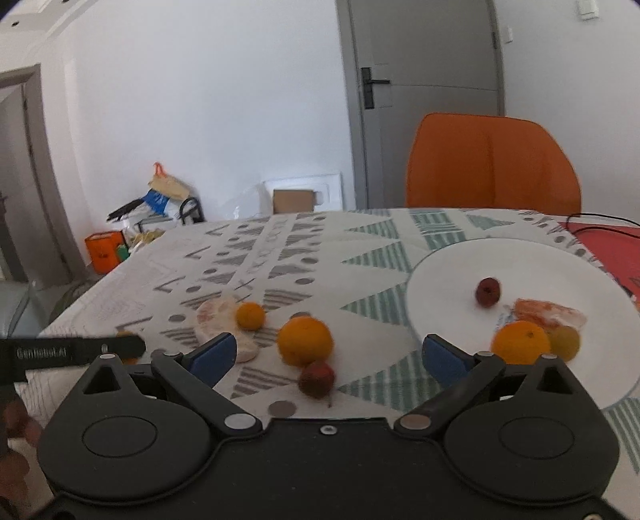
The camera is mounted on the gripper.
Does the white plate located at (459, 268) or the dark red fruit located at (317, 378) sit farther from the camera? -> white plate
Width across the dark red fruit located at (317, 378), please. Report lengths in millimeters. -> 22
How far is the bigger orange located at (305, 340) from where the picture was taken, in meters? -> 0.193
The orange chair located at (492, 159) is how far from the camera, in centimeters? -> 62.7
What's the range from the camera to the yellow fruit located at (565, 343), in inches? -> 6.1
